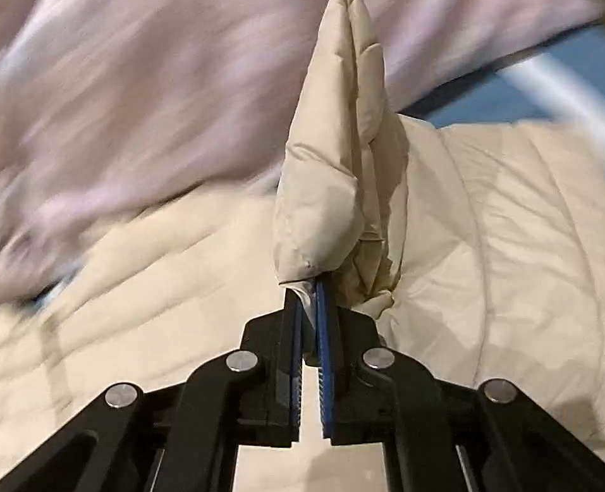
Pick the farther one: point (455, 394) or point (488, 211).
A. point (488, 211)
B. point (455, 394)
A. point (488, 211)

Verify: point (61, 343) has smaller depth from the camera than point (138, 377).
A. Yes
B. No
B. No

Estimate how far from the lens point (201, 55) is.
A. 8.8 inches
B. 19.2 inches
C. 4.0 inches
A. 8.8 inches

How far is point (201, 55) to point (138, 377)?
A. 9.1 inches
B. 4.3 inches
A. 9.1 inches

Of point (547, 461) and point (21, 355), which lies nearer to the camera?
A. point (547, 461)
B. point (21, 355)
A. point (547, 461)

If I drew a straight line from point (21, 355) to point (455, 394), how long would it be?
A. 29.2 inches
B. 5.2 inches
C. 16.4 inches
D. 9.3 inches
C. 16.4 inches

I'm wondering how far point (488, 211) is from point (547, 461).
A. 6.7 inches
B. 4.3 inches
A. 6.7 inches

